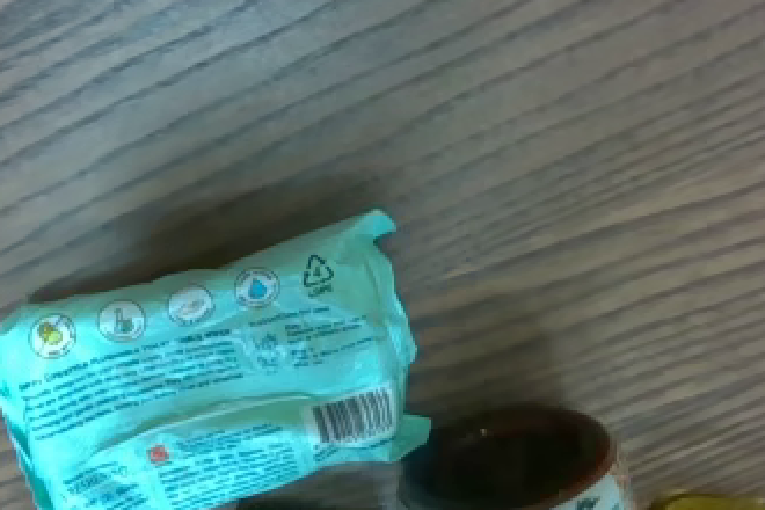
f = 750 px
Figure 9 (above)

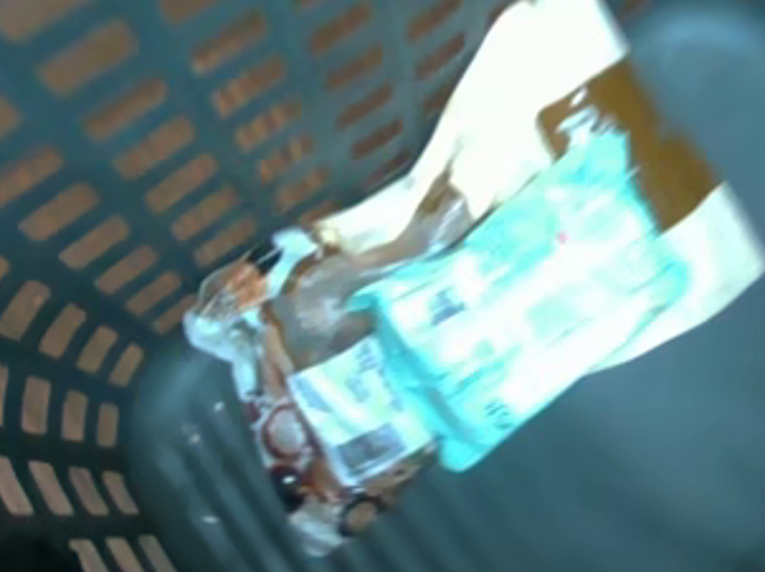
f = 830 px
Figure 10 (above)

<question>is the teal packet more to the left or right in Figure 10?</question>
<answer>right</answer>
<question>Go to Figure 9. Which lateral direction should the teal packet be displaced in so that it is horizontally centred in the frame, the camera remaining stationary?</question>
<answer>right</answer>
